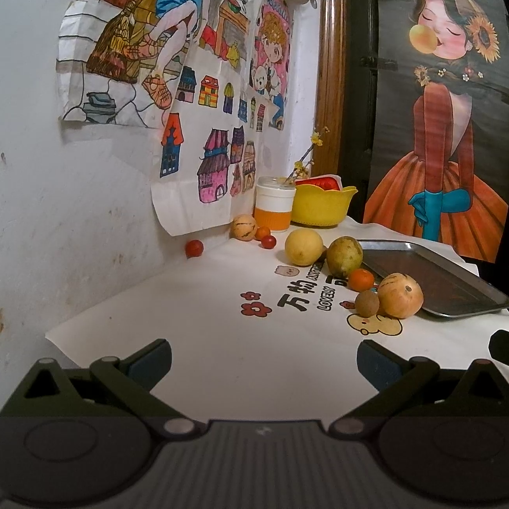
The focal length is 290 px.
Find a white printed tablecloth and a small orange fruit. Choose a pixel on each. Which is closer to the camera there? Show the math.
White printed tablecloth: pixel (222, 344), depth ≈ 23.3 cm
Small orange fruit: pixel (361, 280), depth ≈ 35.2 cm
Depths: 23.3 < 35.2
Closer to the camera: white printed tablecloth
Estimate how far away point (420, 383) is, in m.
0.07
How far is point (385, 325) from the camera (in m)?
0.28
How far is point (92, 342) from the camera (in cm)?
20.0
